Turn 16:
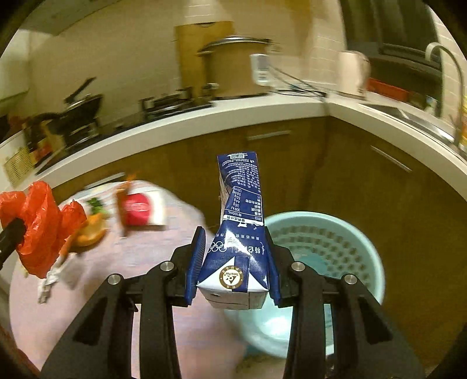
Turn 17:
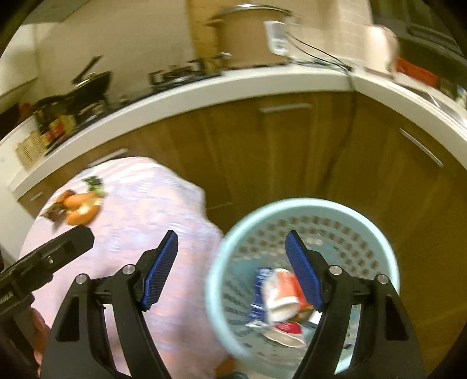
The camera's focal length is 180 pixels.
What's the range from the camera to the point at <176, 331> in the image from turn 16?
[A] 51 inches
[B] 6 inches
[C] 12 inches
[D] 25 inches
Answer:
[B]
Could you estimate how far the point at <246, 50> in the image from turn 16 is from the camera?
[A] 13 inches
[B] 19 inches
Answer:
[B]
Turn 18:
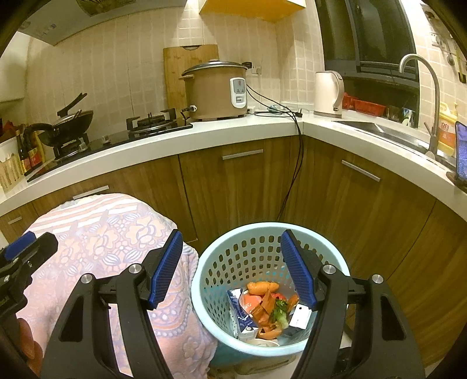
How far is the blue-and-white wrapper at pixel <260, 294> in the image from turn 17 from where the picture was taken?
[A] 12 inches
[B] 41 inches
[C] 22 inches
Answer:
[A]
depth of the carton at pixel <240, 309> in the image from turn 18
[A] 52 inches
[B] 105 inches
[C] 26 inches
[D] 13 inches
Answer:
[D]
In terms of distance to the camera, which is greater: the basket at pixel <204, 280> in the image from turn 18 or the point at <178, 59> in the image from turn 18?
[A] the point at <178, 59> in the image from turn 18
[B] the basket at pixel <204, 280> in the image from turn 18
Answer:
[A]
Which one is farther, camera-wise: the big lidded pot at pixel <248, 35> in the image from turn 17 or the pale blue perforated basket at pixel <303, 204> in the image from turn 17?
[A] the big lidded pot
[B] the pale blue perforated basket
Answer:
[A]
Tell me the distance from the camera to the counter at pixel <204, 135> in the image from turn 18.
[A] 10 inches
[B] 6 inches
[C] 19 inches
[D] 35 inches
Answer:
[C]
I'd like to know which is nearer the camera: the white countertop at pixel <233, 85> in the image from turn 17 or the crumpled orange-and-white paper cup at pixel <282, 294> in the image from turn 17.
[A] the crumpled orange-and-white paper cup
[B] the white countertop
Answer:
[A]
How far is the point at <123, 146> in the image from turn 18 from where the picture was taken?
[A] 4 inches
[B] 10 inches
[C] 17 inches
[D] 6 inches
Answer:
[C]
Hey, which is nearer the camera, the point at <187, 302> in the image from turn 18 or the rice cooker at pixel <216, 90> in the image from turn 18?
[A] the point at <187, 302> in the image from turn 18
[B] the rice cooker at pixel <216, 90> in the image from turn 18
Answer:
[A]
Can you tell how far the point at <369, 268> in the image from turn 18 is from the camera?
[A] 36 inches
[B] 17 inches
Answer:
[B]
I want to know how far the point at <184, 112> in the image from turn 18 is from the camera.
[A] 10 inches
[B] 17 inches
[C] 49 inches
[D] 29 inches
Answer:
[D]
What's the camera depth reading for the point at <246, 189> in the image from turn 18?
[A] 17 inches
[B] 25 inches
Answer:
[B]
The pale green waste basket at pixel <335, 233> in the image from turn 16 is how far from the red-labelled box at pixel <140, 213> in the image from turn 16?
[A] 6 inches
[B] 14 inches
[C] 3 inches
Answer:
[B]
